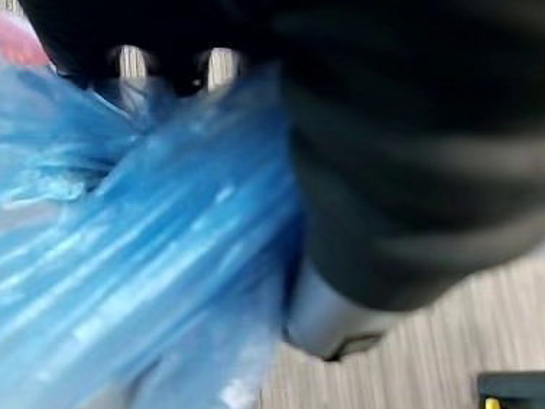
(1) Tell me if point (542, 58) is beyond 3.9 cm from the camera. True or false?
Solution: True.
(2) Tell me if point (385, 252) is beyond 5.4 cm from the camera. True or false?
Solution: True.
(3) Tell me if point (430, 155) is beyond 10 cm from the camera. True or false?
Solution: False.
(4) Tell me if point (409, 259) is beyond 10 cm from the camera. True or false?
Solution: False.
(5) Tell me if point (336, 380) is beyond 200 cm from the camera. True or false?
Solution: False.
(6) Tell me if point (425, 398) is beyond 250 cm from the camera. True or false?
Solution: False.
